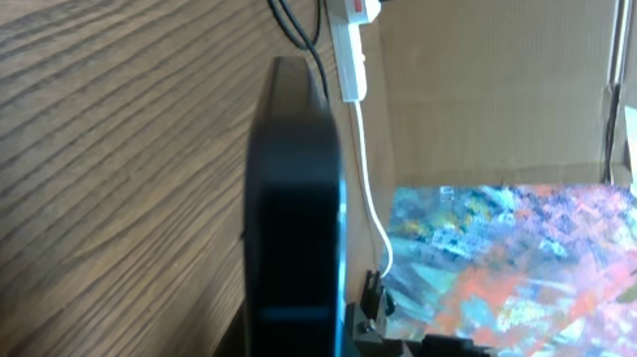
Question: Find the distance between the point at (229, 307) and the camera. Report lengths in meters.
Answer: 0.273

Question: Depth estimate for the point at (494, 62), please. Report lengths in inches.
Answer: 33.7

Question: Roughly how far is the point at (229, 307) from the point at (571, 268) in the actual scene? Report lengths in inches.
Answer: 41.0

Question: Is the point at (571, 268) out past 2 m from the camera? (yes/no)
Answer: No.

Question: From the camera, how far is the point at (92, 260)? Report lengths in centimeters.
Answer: 16.8

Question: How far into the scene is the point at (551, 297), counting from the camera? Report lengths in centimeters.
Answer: 110.9

